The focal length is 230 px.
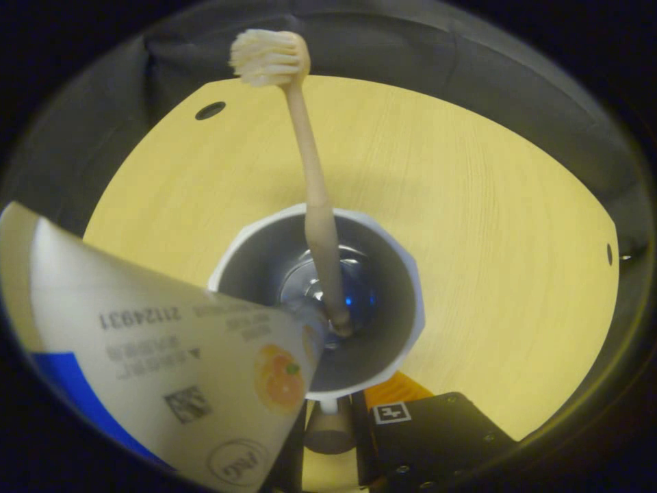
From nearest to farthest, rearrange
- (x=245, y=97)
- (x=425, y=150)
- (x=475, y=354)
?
(x=475, y=354) < (x=425, y=150) < (x=245, y=97)

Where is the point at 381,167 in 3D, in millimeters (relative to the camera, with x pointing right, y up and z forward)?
(56, 95, 214)

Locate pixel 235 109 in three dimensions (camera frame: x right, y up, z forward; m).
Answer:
(-0.139, 0.236, 0.248)

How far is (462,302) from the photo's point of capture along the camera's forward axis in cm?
17.2

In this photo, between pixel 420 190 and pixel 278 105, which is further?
pixel 278 105

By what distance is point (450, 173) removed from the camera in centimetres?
20.7

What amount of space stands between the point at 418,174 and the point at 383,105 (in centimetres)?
13.9

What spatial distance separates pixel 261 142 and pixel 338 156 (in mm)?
100

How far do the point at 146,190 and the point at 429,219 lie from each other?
378mm

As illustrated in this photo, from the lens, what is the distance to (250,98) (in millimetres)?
251

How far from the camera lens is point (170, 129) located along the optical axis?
24.7cm

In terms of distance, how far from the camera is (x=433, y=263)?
0.606 feet

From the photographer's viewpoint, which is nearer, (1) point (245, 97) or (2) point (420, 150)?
(2) point (420, 150)

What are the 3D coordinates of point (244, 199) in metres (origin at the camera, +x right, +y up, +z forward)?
(-0.087, 0.056, 0.213)

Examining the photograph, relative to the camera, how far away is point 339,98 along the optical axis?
24.1 centimetres

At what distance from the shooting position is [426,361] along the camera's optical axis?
0.525ft

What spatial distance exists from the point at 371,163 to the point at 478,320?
21.2 centimetres

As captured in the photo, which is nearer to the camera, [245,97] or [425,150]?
[425,150]

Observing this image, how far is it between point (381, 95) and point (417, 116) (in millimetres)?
68

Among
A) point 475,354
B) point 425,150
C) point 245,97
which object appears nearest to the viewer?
point 475,354

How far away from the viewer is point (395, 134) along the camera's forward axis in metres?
0.223

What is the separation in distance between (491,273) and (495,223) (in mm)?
64

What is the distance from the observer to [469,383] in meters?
0.147
